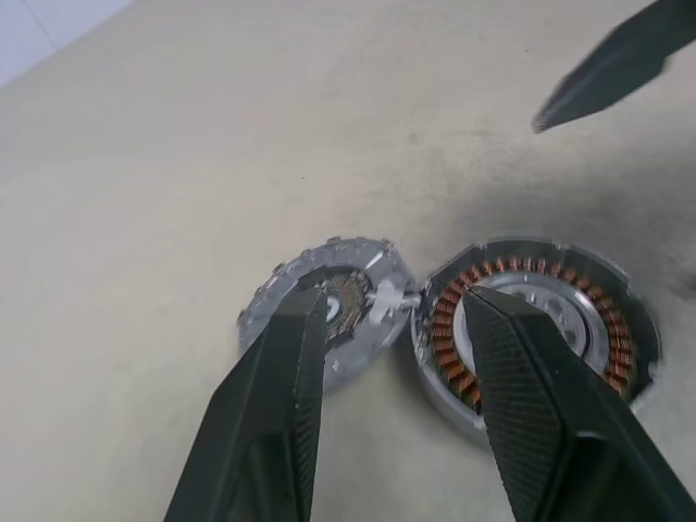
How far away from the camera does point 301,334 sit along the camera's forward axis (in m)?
0.08

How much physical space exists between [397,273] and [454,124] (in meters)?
0.15

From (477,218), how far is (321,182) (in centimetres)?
10.1

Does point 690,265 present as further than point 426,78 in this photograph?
No

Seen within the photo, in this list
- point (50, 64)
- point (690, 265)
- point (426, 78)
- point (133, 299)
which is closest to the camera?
point (690, 265)

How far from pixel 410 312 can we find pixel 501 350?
0.309 feet

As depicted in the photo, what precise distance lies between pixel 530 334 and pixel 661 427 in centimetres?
12.9

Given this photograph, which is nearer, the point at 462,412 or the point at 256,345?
the point at 256,345

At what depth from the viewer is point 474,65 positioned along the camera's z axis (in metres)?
0.33

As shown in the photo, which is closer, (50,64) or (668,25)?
(668,25)

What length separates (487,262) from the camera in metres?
0.19

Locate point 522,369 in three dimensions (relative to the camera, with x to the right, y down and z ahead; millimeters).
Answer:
(29, 18, 72)

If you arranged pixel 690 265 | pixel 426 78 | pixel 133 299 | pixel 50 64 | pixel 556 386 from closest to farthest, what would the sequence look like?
pixel 556 386
pixel 690 265
pixel 133 299
pixel 426 78
pixel 50 64

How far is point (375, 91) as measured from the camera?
1.078 ft

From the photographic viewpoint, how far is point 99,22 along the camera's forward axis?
535 mm

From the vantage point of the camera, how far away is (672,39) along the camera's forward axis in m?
0.14

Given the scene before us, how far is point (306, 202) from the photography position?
26.8 centimetres

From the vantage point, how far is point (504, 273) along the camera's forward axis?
7.33 inches

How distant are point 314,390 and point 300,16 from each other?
0.45 meters

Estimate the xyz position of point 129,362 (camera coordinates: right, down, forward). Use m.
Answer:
(-0.112, 0.051, 0.219)

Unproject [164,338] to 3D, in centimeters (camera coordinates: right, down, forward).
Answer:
(-9.6, 3.9, 22.4)

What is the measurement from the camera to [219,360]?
210mm

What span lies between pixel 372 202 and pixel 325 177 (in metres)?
0.04
